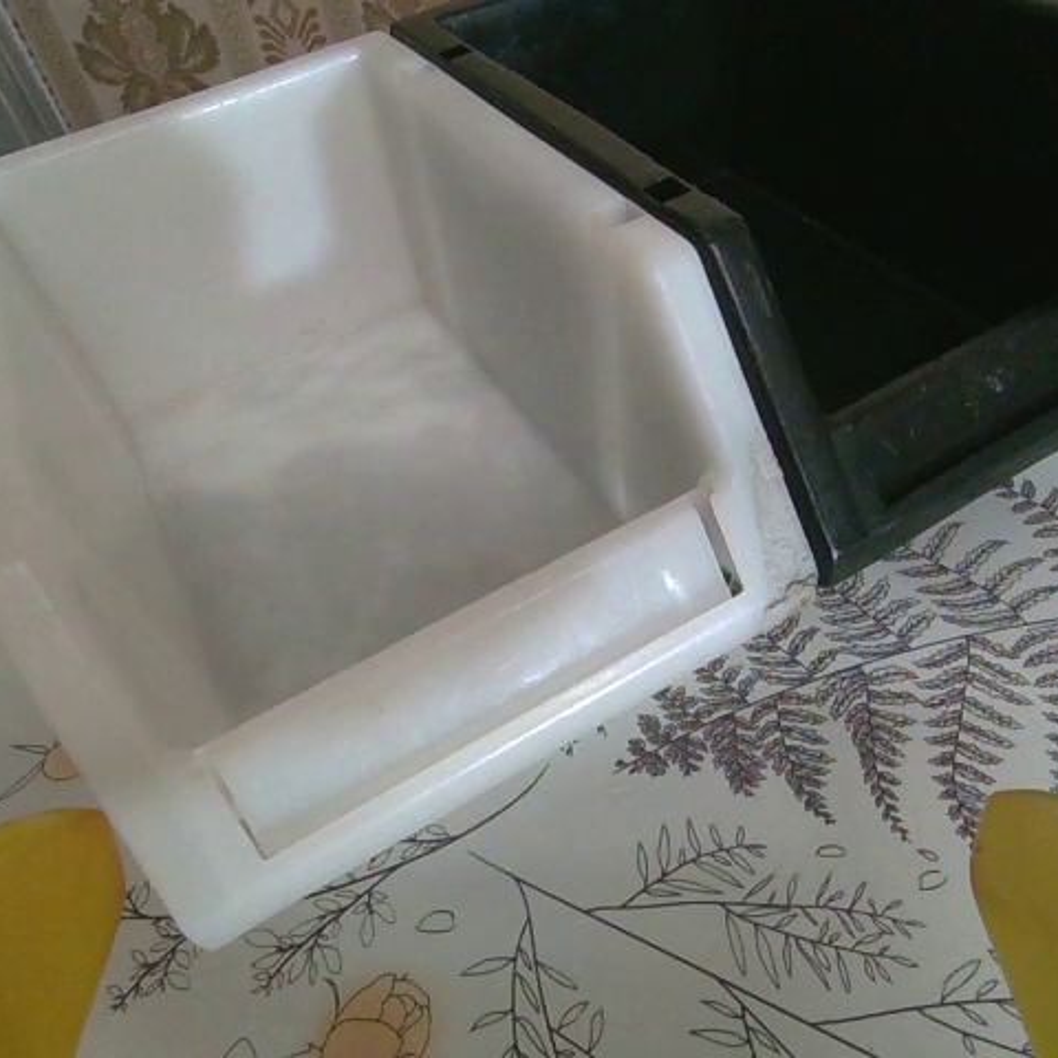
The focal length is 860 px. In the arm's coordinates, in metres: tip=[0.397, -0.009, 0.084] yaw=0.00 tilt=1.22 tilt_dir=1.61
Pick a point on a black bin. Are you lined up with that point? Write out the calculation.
Black bin: at (918, 243)
Spot straight below the gripper: (592, 1012)
Offset right in the picture ~ 0.106 m
Offset up in the picture ~ 0.187 m
Picture right, in the arm's axes = (cos(yaw), sin(yaw)) = (cos(0.00), sin(0.00)) = (1.000, 0.000)
Picture up, in the arm's axes = (-sin(yaw), cos(yaw)) = (0.000, 1.000)
Move = offset right * picture right + offset up * picture up = 0.106 * (1.000, 0.000) + 0.187 * (0.000, 1.000) = (0.106, 0.187) m
Target = tip + move = (0.397, -0.009) + (0.106, 0.187) = (0.503, 0.178) m
Length of the move = sqrt(0.106**2 + 0.187**2) = 0.215 m
Lined up (within 0.02 m)? 0.215 >= 0.02, so no
